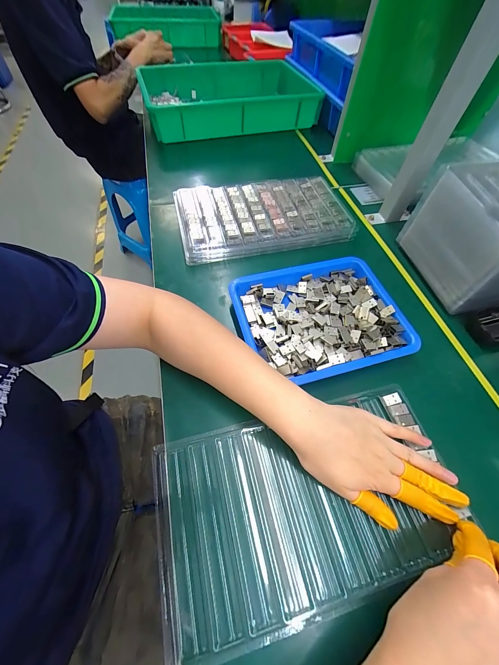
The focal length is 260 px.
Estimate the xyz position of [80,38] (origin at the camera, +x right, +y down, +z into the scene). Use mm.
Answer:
(-478, -830, 729)

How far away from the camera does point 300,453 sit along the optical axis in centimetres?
23.4

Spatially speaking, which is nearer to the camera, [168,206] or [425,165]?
[425,165]

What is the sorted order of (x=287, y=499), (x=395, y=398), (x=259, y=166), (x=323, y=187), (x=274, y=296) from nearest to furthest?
(x=287, y=499) < (x=395, y=398) < (x=274, y=296) < (x=323, y=187) < (x=259, y=166)

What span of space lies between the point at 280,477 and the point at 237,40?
1534mm

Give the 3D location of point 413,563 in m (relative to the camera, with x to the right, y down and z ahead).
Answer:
(0.146, 0.206, 0.230)

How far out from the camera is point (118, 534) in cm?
36.3

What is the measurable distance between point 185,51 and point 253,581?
1552 mm

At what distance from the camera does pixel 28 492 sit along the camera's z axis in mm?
228

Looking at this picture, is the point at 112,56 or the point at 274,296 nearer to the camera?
the point at 274,296

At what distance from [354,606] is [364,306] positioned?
0.309m

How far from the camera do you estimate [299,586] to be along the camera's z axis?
0.220 metres

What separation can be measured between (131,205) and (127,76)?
0.497 m

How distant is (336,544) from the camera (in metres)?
0.240

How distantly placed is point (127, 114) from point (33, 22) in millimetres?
305

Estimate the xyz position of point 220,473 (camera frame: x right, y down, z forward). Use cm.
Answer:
(-3.0, 14.6, 26.6)

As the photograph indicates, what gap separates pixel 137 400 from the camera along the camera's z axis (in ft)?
1.622

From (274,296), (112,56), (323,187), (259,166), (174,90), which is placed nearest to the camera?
(274,296)

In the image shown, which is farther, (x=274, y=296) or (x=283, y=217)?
(x=283, y=217)

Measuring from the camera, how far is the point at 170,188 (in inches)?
20.77

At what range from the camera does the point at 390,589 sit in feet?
0.703

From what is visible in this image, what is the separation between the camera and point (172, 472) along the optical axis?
0.263 m

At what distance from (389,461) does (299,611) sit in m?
0.143
